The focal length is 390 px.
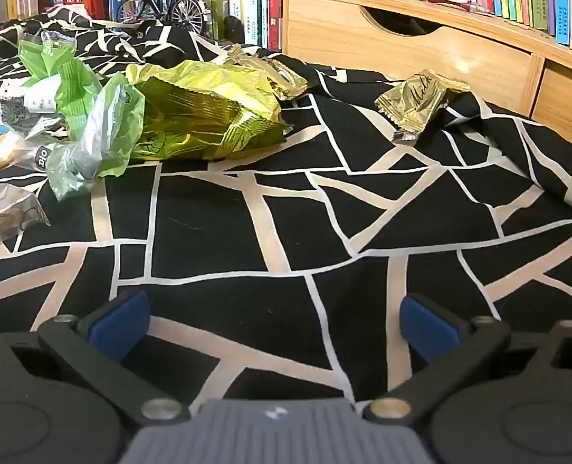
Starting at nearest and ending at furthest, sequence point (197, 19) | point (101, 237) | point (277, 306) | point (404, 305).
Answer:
1. point (404, 305)
2. point (277, 306)
3. point (101, 237)
4. point (197, 19)

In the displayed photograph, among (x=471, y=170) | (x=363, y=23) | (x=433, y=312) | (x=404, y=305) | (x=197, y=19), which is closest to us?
(x=433, y=312)

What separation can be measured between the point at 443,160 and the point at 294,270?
143mm

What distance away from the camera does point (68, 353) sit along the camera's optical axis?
68 mm

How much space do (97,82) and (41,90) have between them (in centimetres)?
4.5

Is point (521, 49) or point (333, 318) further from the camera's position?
point (521, 49)

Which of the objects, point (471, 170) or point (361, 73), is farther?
point (361, 73)

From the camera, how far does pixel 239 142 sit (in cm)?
22.4

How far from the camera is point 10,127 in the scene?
203 millimetres

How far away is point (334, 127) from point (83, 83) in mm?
170

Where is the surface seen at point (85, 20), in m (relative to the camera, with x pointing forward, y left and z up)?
(0.484, 0.310, 0.322)

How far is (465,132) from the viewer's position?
0.27 metres

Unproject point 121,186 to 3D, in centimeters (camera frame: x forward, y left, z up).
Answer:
(21.0, 9.4, 2.5)

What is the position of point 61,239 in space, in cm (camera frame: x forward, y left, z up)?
(17.7, 11.4, -0.6)

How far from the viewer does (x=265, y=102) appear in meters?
0.23

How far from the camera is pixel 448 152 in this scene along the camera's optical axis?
0.25 meters

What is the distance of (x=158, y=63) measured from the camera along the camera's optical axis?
0.35m

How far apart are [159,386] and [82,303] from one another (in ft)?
0.17

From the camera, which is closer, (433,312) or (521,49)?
(433,312)

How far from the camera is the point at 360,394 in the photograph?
12.9 cm

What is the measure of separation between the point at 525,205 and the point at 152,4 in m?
0.53

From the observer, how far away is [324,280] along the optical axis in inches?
6.60
